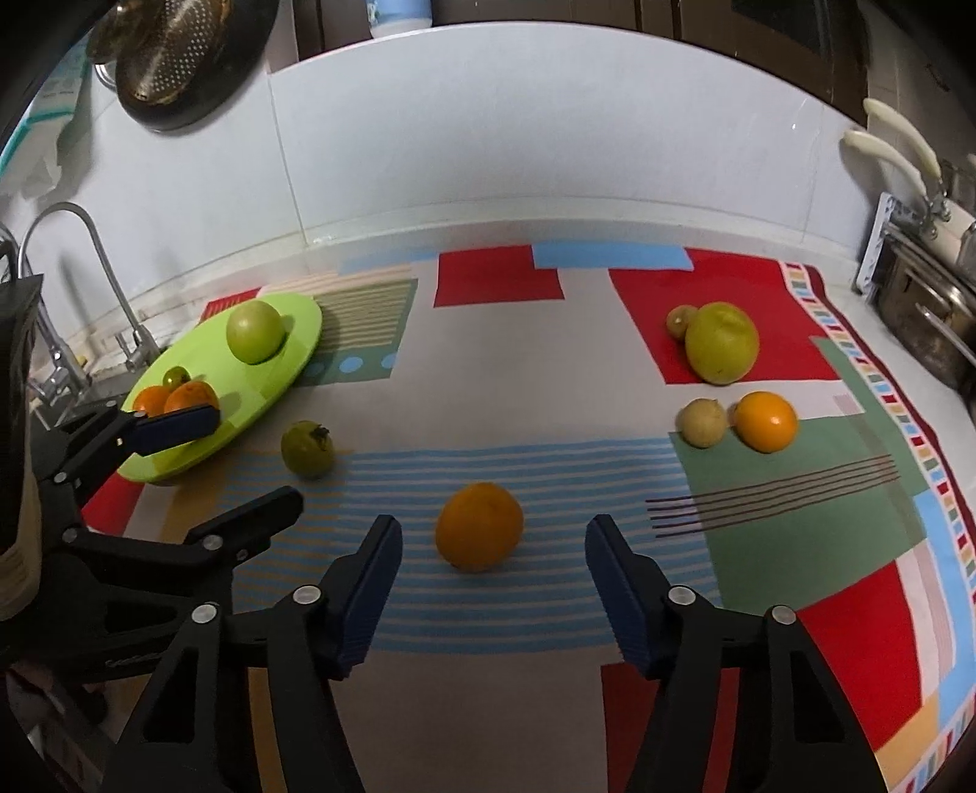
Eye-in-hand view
> Which is smaller in the real world: the green tomato @ (x=307, y=449) or the large green apple?
1. the green tomato 2. the large green apple
1. the green tomato
> For the lime green plate @ (x=299, y=342) to reach the orange @ (x=479, y=526), which vertical direction in the image does it need to move?
1. up 2. down
2. down
> Compared with the large green apple, is the lime green plate @ (x=299, y=342) further right or left in the photo?
1. right 2. left
2. left
> To get the orange @ (x=479, y=526) to the large green apple, which way does it have to go in the frame: down or up?
1. down 2. up
2. up
